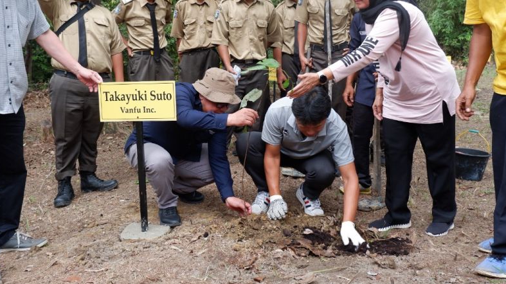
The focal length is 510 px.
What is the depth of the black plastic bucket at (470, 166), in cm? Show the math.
Edge pixels: (455, 156), (490, 156)
Real size ≈ 30.8 cm
Size in the image = 490 - 455 = 35 px
Distance = focal length × real size / size in the image = 510 × 30.8 / 35 = 448.8 cm
